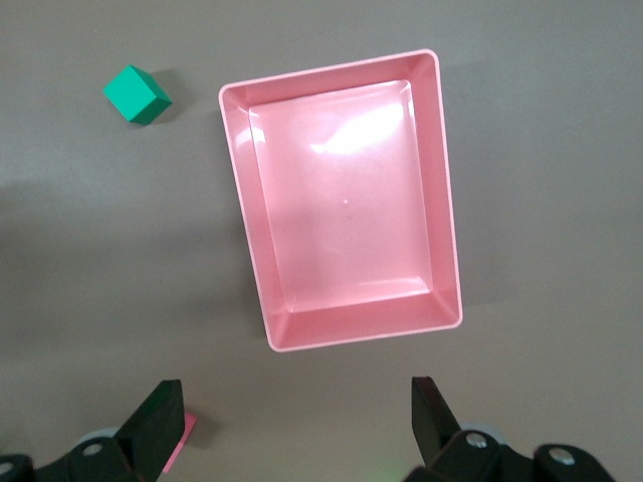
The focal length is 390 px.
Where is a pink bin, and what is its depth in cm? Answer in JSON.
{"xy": [338, 148], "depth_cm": 52.7}
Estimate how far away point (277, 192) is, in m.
0.544
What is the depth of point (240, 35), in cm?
49.9
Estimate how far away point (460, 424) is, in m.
0.616
